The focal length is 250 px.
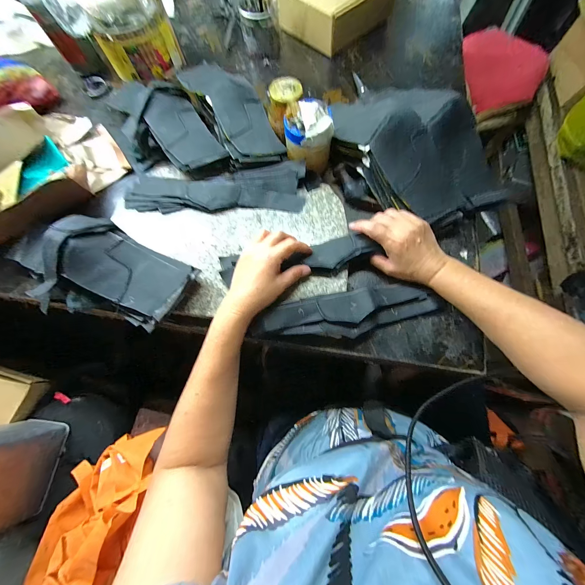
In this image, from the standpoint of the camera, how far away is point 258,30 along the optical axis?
0.534 metres

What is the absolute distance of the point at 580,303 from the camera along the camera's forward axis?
504mm

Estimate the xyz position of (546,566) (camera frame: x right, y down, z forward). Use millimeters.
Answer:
(169, 182, 165)

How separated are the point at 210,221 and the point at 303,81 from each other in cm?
40.7

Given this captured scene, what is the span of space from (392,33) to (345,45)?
0.403ft

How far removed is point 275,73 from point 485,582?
2.693ft

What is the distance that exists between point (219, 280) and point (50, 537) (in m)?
0.517

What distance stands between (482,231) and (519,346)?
41.78 inches

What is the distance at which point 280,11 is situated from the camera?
0.573 metres

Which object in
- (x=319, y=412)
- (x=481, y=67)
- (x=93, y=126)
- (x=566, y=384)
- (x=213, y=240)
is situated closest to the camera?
(x=566, y=384)

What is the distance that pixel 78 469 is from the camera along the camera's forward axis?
42.0 cm

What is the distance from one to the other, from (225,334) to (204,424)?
112 mm

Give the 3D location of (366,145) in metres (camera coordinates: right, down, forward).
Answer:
(0.111, -0.221, 0.374)

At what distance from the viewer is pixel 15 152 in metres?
0.462

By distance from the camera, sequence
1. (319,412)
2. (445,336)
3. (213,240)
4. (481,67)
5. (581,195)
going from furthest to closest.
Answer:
(481,67) → (581,195) → (319,412) → (213,240) → (445,336)

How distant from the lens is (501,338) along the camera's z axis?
29.6cm

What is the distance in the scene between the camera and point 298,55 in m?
0.577

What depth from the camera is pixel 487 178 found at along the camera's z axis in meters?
0.420

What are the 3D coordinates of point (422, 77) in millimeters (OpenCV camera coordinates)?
(279, -464, 534)

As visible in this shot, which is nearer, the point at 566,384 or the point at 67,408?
the point at 566,384

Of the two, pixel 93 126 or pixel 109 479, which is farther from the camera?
pixel 93 126

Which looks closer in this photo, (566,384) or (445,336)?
(566,384)

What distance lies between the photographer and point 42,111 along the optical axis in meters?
0.478
